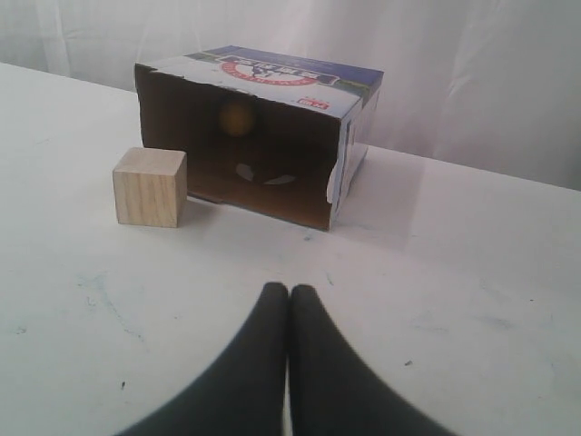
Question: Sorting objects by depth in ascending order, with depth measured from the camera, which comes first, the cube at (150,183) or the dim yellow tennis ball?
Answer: the cube

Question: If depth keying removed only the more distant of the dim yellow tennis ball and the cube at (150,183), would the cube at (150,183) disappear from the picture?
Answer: no

